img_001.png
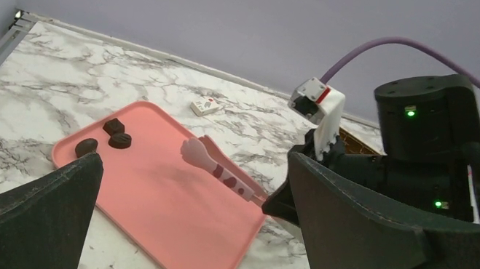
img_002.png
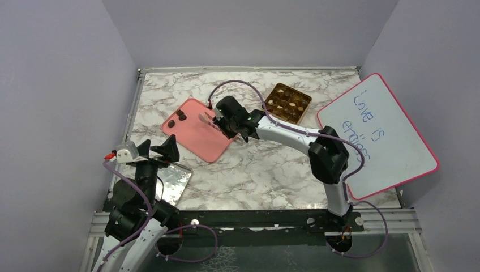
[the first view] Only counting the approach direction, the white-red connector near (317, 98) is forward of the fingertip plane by 13 cm.
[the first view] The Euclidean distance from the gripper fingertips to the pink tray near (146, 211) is 33 cm.
